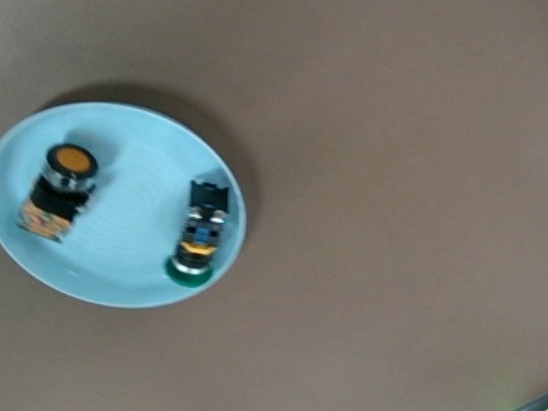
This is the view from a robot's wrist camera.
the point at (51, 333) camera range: 536 mm
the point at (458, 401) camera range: 608 mm
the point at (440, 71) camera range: 392 mm
